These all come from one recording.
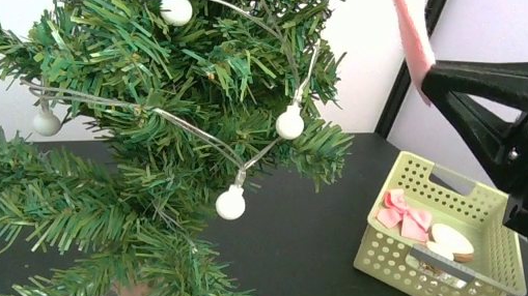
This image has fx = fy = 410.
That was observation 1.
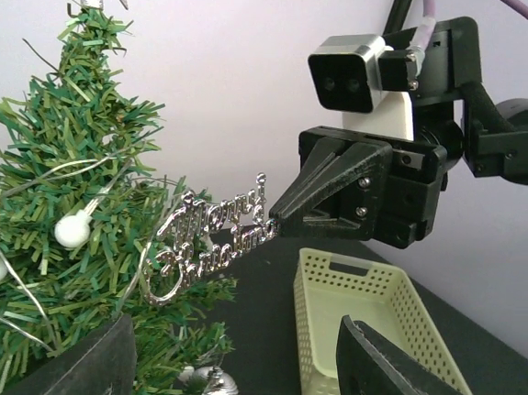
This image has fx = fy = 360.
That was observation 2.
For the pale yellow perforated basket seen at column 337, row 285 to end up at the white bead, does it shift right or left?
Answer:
Left.
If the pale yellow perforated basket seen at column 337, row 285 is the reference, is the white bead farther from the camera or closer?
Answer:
Closer.
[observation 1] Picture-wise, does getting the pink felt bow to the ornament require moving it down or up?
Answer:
Up.
